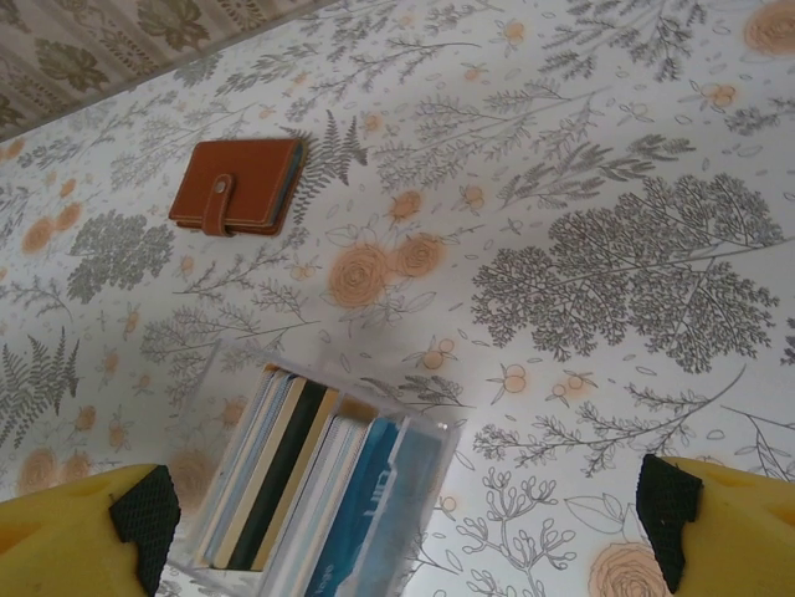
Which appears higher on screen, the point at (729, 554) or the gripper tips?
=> the gripper tips
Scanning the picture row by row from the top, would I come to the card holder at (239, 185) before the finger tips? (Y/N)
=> Y
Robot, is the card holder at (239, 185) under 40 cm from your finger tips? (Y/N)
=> Y
